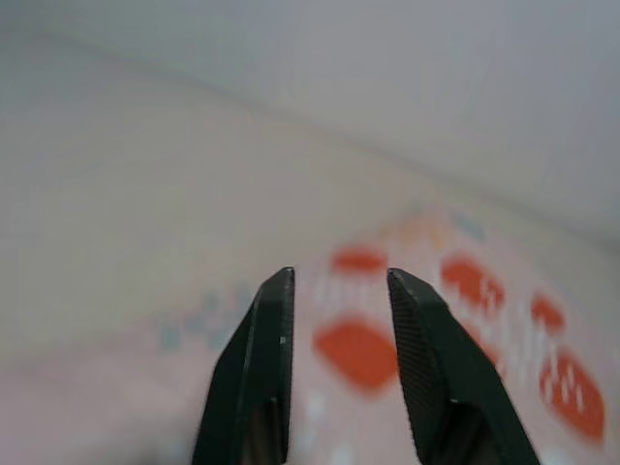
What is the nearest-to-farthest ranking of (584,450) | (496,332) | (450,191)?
1. (584,450)
2. (496,332)
3. (450,191)

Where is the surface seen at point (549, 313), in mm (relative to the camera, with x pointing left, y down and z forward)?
(-245, 83, 400)

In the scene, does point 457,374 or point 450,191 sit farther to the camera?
point 450,191

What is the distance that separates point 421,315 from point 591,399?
13.52 inches

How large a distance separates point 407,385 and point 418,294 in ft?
0.067

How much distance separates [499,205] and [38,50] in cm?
102.0

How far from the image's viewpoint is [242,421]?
65mm

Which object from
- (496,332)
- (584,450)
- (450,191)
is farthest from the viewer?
(450,191)

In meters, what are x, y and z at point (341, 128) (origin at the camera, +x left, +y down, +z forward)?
(-0.072, -0.221, 0.849)

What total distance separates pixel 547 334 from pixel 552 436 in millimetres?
110

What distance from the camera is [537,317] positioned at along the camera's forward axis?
0.387 m

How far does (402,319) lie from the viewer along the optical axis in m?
0.094

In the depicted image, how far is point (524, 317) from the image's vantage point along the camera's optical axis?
1.250 feet

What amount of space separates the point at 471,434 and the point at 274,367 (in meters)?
0.036

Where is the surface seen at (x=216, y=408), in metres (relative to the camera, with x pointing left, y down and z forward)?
(0.016, 0.030, 0.067)

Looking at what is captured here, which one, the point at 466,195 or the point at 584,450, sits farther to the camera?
the point at 466,195

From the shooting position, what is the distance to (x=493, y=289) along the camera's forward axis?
16.18 inches

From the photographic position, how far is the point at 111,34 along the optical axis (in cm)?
86.9

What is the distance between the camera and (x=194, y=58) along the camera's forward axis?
85.1cm

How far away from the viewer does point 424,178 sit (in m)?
0.826

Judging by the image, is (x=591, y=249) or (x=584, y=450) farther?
(x=591, y=249)

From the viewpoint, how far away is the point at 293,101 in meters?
0.843
